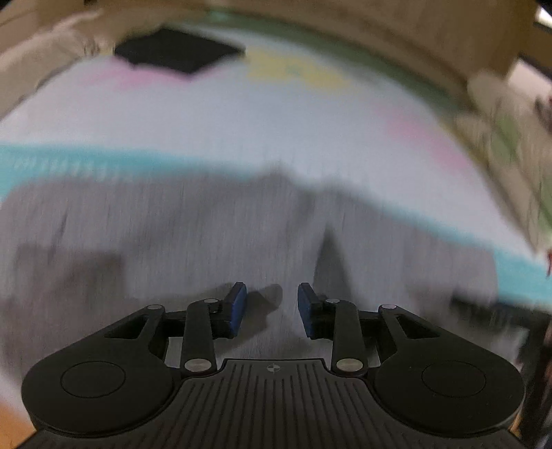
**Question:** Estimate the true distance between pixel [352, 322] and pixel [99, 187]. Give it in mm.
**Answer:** 224 mm

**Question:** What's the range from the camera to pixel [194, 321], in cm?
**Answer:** 8.5 cm

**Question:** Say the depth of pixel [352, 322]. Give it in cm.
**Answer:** 8.3 cm

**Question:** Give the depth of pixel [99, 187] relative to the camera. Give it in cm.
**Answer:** 19.1 cm

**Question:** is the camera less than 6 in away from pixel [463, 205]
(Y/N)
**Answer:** N

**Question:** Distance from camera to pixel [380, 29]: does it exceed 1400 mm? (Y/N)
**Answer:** N

